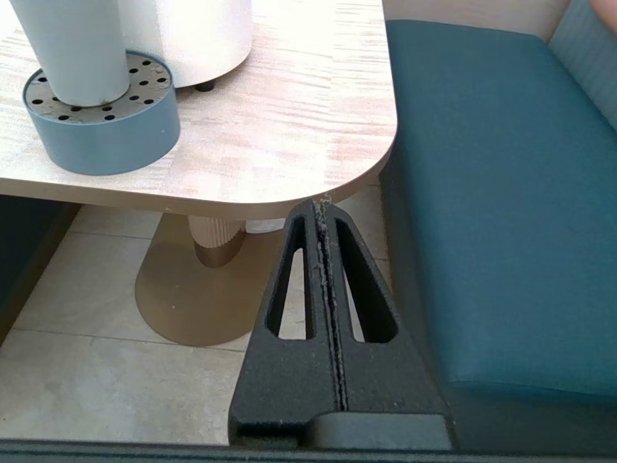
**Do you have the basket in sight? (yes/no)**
No.

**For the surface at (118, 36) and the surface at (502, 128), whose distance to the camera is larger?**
The surface at (502, 128).

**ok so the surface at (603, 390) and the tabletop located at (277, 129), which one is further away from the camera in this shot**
The surface at (603, 390).

